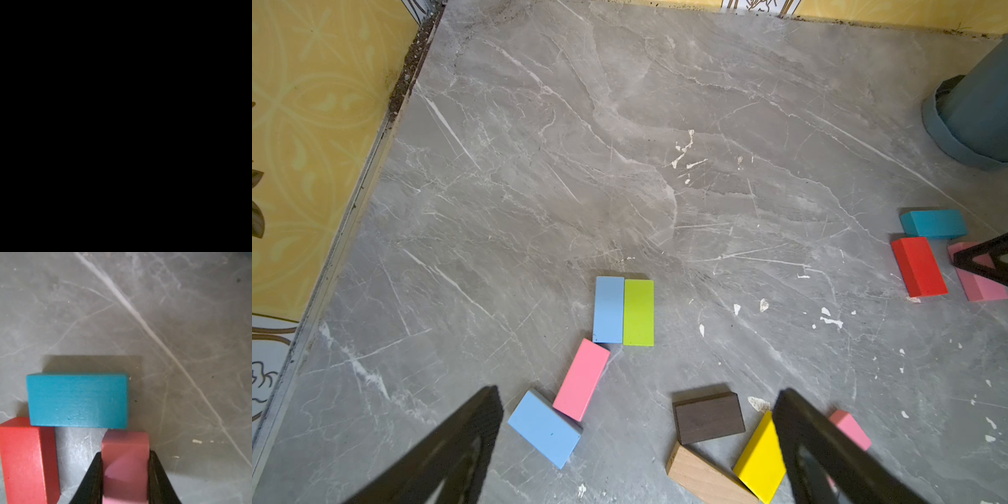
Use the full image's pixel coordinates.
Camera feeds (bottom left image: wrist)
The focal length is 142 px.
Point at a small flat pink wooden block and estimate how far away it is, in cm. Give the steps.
Location: (125, 468)
Edges: (102, 467), (148, 467)
Size in the image = 148 − 102 = 46 px
Physical size ≈ 2.6 cm
Distance from the camera = focal length × physical size / size in the image = 142 × 2.6 / 46 = 8.0 cm
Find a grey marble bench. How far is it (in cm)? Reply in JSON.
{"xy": [200, 317], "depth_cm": 8.4}
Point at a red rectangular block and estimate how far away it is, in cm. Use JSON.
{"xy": [27, 459], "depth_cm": 8.9}
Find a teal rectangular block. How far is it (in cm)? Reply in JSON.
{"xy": [78, 400], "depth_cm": 8.1}
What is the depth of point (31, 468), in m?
0.090
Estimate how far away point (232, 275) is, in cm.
8.0
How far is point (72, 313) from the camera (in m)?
0.090
